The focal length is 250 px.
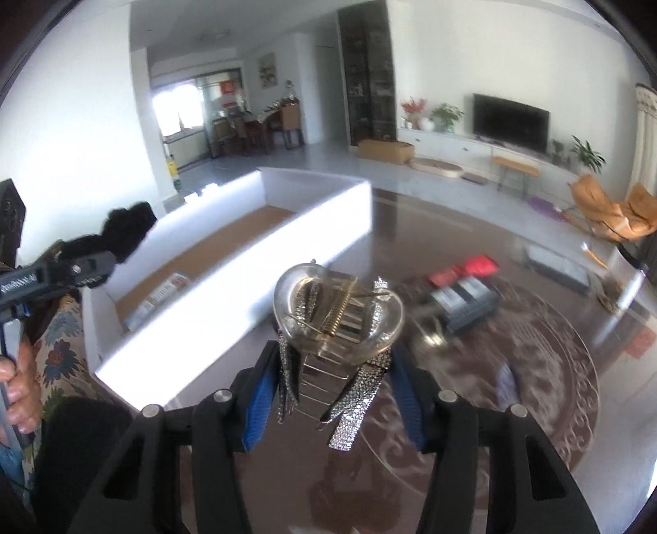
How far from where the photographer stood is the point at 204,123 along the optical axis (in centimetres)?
381.3

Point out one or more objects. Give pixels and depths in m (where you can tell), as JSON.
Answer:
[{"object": "patterned cloth", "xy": [58, 349]}, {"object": "dark glass table", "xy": [472, 369]}, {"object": "orange chair", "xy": [616, 210]}, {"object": "white box", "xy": [246, 288], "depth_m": 0.291}, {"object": "dark box", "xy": [468, 304], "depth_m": 0.263}, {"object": "scrunchie", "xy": [127, 230]}]

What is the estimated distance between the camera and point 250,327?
1.027 ft

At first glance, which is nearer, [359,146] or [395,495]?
[395,495]

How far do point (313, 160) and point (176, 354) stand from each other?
3220 mm

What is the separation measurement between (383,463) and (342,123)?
4.618m

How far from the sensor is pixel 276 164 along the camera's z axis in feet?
10.128

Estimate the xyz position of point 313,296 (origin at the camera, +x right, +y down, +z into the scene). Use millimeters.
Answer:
(-8, 6, 107)

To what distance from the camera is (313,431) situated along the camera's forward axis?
20.7 centimetres

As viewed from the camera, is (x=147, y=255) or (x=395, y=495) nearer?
(x=395, y=495)

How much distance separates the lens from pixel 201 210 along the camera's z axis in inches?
18.94

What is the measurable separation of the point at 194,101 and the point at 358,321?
5.479 metres

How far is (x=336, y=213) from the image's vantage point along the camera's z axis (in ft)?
1.246

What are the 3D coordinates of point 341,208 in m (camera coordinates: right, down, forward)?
(0.013, -0.114, 0.383)

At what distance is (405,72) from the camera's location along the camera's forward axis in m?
2.172

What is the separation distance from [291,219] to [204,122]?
529.4cm

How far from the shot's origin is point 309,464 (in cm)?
18.1

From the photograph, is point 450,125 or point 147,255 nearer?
point 147,255
